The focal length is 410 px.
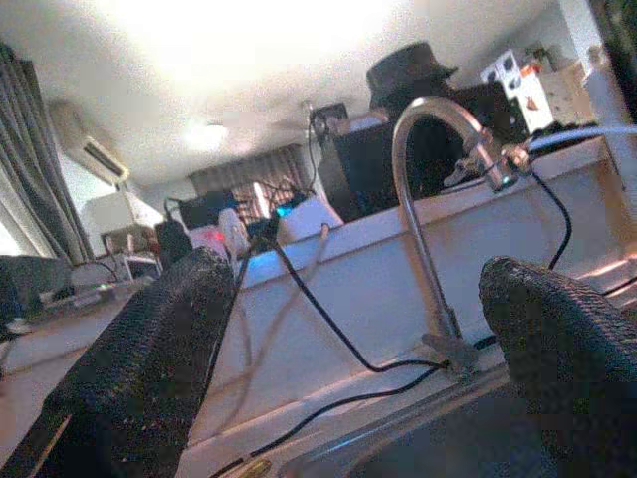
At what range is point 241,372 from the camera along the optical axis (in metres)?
0.495

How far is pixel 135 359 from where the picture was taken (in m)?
0.063

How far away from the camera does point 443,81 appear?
716 millimetres

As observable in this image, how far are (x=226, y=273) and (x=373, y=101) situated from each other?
71.2 centimetres

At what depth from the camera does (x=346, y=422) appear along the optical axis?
1.611 feet

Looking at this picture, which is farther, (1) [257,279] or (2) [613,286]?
(2) [613,286]

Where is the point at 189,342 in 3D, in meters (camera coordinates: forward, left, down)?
(0.078, 0.025, 0.020)

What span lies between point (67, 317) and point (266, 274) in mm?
221

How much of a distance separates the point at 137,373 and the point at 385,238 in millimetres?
482

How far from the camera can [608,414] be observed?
60mm

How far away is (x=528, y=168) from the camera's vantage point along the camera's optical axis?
12.99 inches

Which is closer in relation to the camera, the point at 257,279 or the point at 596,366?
the point at 596,366

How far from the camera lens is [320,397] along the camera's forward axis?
51.2cm

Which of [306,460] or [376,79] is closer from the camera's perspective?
[306,460]

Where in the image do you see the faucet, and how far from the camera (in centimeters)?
(402, 171), 48.6 centimeters

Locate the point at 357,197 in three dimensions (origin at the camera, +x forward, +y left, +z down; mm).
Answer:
(644, -59, -66)

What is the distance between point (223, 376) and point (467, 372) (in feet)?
0.985

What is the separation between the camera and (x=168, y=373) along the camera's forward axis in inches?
2.72
